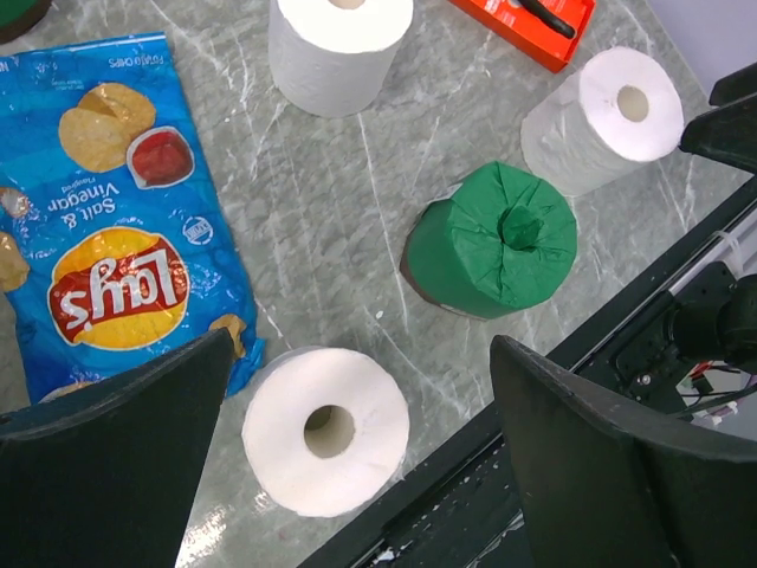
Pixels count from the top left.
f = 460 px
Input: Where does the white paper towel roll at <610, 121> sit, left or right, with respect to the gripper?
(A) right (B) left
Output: A
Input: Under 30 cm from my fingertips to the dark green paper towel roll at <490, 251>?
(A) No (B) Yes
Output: B
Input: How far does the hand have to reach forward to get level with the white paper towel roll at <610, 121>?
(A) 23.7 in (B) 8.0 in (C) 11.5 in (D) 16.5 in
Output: C
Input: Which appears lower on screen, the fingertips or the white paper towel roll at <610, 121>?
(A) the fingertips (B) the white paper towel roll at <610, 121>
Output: A
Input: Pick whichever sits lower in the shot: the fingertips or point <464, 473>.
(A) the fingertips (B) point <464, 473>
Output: B
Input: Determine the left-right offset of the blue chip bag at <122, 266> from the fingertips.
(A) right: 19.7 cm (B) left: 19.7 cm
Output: B
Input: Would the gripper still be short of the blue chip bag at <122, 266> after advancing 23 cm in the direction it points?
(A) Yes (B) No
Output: B
